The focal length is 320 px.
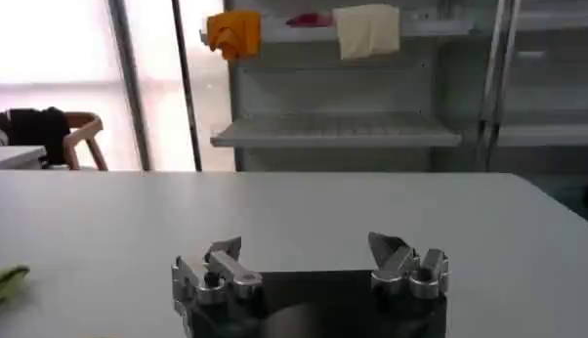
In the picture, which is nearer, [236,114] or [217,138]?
[217,138]

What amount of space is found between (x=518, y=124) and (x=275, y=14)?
1.091 metres

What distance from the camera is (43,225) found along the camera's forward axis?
1.598 ft

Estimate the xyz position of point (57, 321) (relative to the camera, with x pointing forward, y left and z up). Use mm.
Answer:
(301, 222, -143)

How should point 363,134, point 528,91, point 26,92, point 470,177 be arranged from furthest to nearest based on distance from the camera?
point 26,92 > point 528,91 > point 363,134 > point 470,177

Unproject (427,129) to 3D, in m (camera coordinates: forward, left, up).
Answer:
(1.203, -0.499, 0.148)

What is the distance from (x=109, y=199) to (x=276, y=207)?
30.2 cm

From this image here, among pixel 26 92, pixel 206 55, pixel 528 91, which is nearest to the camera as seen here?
pixel 528 91

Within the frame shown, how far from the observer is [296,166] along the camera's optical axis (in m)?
1.584

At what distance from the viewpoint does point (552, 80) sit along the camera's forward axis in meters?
1.335

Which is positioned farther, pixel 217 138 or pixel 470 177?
pixel 217 138

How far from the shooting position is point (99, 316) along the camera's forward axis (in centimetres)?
30.3

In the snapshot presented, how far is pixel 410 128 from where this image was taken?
1223 mm

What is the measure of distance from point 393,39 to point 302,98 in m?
0.551

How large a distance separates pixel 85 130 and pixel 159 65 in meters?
0.527

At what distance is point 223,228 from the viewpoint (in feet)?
1.488

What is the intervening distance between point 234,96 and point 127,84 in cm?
75.7

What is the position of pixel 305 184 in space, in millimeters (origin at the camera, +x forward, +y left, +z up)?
(596, -21, -28)

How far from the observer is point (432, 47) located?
4.445ft

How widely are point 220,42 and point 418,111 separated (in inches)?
35.34

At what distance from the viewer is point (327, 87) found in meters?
1.471

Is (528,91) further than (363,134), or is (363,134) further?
(528,91)

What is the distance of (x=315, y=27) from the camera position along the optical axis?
1077mm
